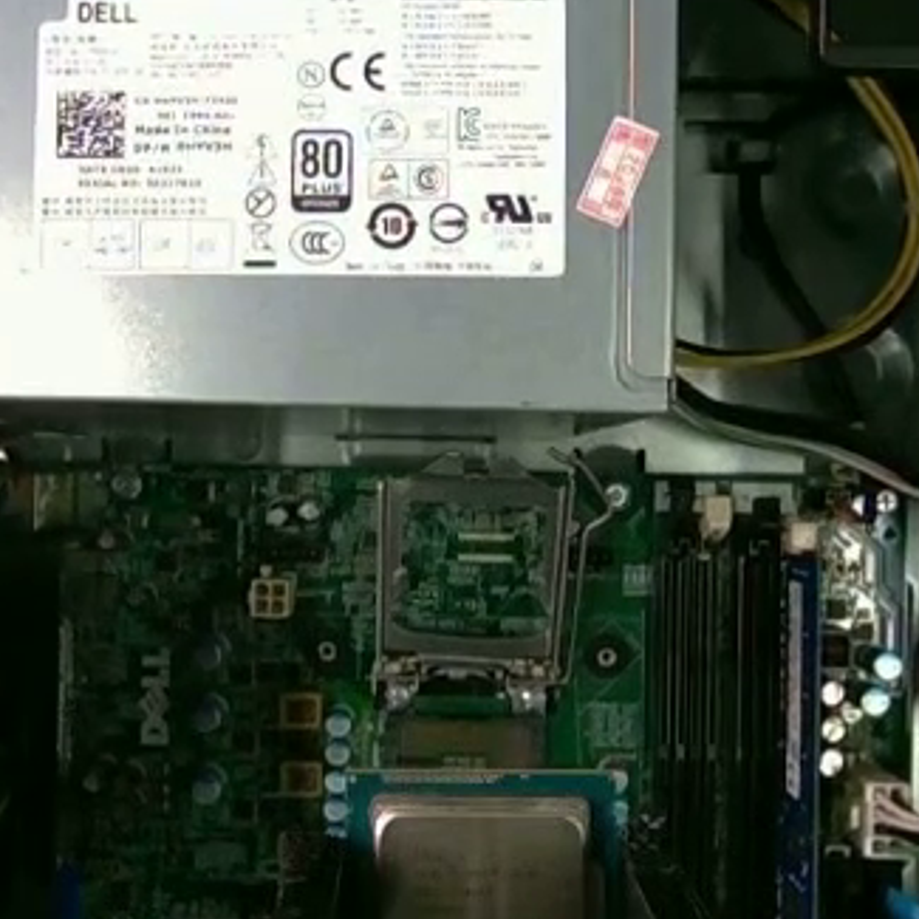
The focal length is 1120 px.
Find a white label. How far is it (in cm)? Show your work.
Pixel: (227, 131)
Endpoints: (38, 132), (564, 132)
Size in pixels = 564 - 38 = 526 px
True size ≈ 7.7 cm
Depth = focal length · true size / size in pixels = 1120 · 7.7 / 526 = 16.4 cm
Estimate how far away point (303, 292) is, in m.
0.162
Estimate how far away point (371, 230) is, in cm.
16.2
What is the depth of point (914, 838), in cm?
26.4
